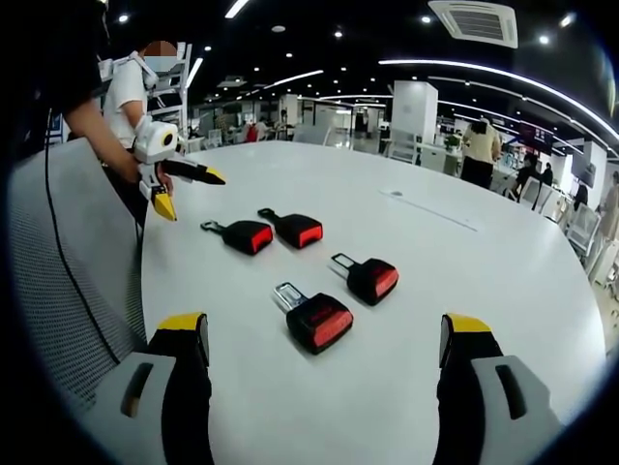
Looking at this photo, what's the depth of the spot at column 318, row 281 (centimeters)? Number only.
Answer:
26.3
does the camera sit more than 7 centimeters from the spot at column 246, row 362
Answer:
Yes
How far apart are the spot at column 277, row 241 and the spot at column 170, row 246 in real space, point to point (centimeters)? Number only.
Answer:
20.2
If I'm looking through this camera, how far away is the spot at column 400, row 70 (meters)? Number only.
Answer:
3.917
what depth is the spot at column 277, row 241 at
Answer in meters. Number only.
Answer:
0.340
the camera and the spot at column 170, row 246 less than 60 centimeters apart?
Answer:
Yes
